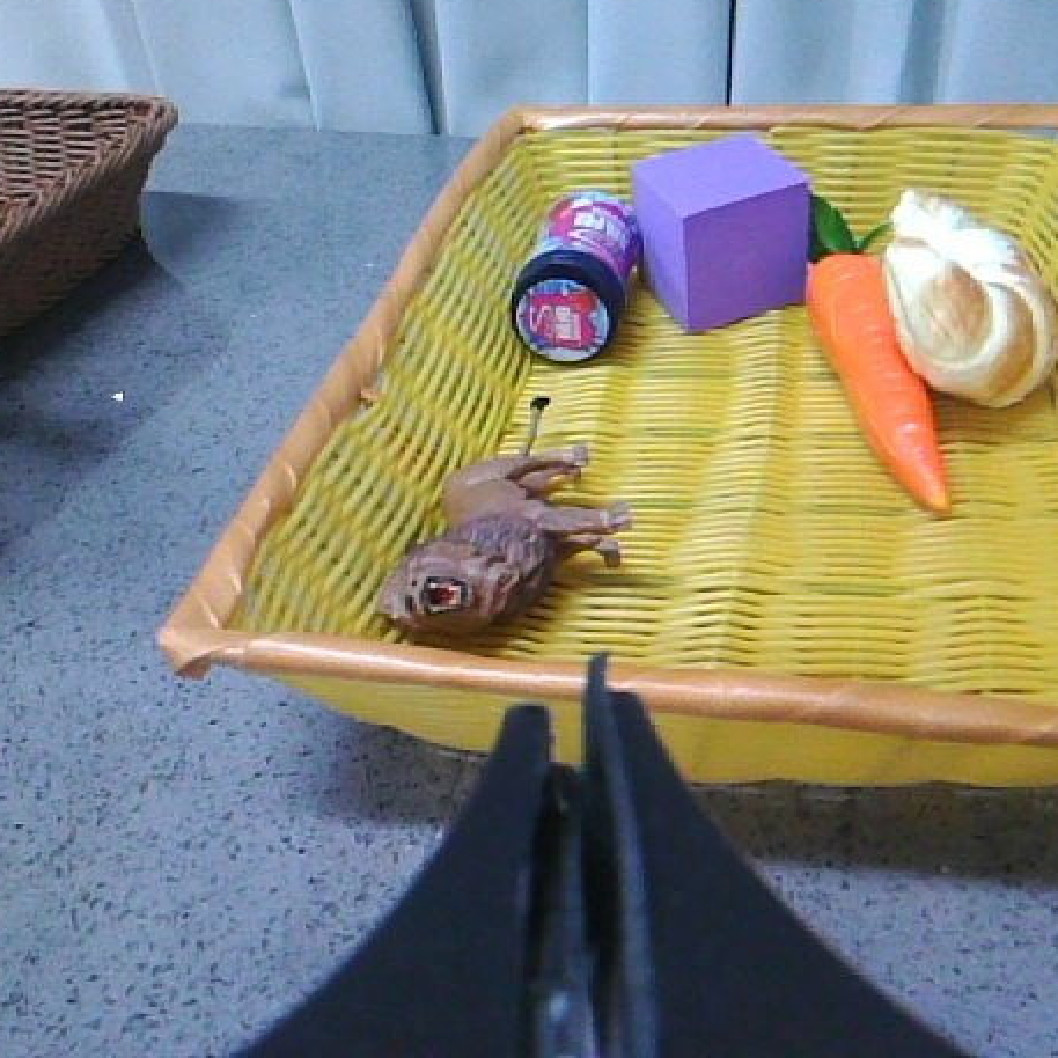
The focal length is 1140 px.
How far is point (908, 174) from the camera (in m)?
0.547
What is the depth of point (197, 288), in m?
0.594
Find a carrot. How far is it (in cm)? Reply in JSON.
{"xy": [876, 376], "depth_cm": 43.5}
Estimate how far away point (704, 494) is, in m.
0.416
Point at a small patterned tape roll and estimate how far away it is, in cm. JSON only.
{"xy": [575, 276], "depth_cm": 46.9}
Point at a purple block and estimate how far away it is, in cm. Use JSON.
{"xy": [723, 228], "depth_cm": 48.1}
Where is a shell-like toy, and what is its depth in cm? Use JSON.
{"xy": [968, 295], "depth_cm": 40.5}
